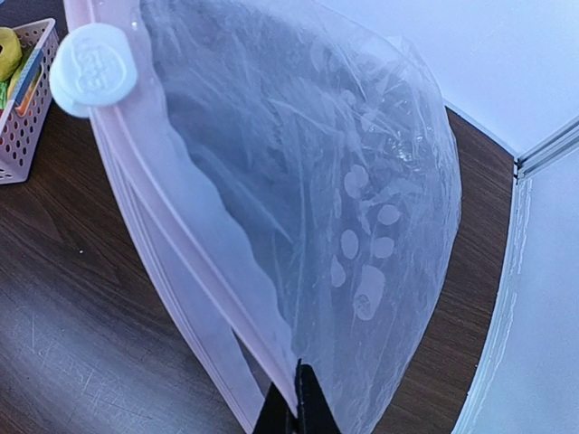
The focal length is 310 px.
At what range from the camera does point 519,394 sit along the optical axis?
248mm

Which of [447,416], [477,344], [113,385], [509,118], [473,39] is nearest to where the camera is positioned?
[113,385]

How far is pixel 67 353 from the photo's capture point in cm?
22.2

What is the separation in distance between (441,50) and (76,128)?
50.3 cm

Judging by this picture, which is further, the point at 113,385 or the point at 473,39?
the point at 473,39

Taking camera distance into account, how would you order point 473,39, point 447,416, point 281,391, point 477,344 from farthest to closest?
point 473,39
point 477,344
point 447,416
point 281,391

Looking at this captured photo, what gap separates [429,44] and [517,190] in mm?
262

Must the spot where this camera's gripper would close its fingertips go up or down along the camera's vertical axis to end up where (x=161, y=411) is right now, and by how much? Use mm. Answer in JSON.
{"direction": "down", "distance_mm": 128}

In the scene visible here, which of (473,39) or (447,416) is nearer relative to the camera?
(447,416)

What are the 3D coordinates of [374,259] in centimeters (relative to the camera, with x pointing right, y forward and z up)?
(7.4, 27.5, -4.1)

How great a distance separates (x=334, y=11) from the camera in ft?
1.253

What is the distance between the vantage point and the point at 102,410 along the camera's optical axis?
212 mm

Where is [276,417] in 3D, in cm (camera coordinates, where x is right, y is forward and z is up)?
(-0.4, 6.3, -4.9)

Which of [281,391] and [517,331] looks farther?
[517,331]

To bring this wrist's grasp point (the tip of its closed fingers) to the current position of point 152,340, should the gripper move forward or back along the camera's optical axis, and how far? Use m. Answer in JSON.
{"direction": "forward", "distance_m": 0.154}

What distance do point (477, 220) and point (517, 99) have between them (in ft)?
0.685

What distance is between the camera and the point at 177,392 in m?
0.235

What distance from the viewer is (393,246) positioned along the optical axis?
286 millimetres

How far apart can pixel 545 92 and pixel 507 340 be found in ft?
1.172

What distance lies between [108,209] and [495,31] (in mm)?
522

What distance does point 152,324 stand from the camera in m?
0.252

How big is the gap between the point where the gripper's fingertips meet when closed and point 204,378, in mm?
198

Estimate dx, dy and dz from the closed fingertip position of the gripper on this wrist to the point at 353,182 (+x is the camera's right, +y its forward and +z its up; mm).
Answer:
(56, 201, 86)

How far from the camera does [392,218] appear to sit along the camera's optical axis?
0.294 meters

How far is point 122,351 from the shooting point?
23.7 cm

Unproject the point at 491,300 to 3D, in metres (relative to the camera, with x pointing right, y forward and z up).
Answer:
(0.251, 0.324, -0.109)

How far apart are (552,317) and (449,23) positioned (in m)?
0.406
